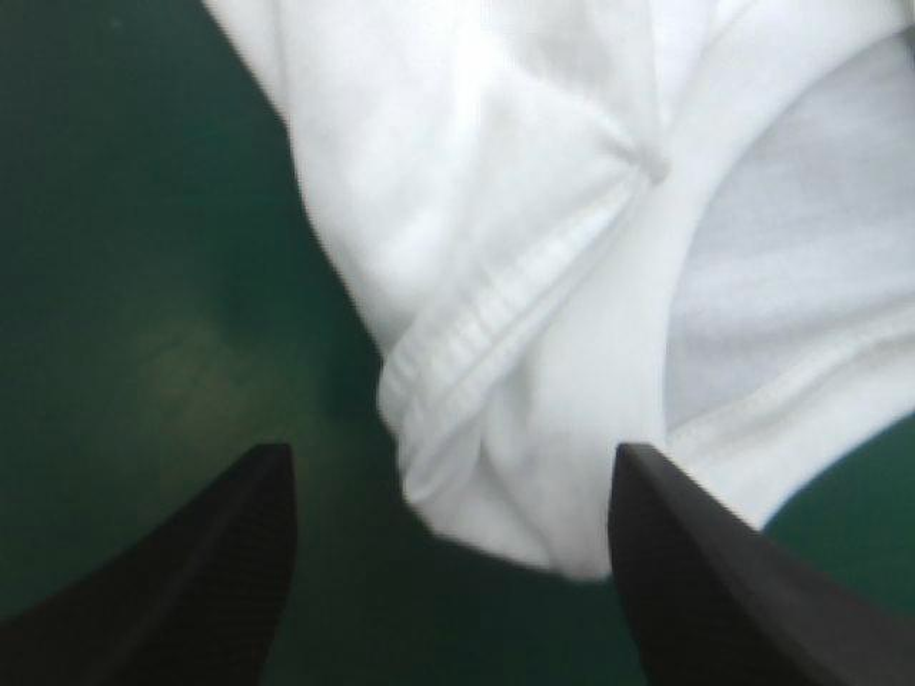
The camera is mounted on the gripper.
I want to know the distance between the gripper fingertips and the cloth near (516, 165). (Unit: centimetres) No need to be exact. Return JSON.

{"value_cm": 6}

